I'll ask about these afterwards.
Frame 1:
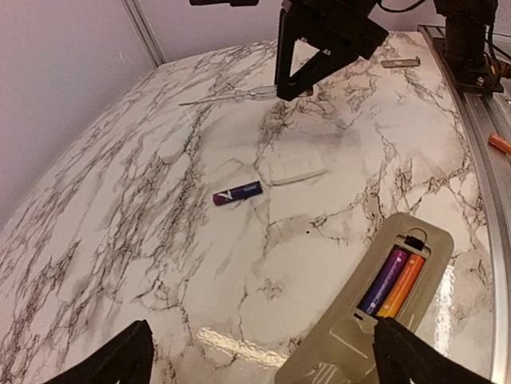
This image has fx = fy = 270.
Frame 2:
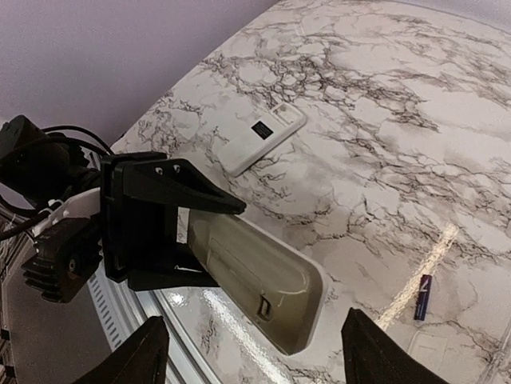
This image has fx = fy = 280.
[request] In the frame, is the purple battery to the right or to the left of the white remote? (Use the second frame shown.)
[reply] Right.
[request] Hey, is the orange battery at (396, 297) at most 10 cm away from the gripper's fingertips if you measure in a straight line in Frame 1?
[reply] Yes.
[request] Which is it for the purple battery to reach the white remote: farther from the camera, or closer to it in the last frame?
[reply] Farther.
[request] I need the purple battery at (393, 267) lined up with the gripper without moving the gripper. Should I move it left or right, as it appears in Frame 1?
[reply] Left.
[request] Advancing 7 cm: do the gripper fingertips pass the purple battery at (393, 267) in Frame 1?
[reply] Yes.
